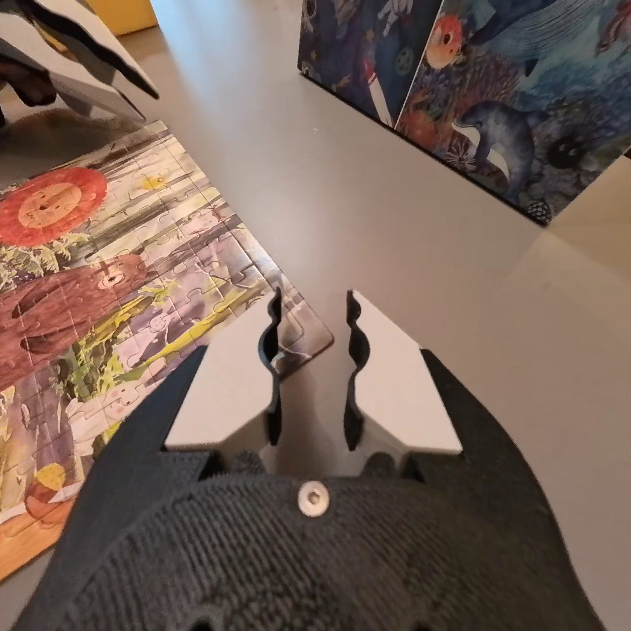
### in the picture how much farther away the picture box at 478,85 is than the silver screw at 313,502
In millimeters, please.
133

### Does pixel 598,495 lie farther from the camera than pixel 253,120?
No.

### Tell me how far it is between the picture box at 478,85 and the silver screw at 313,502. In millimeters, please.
265

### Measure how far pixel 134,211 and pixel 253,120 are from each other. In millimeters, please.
149

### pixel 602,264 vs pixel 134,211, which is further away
pixel 134,211

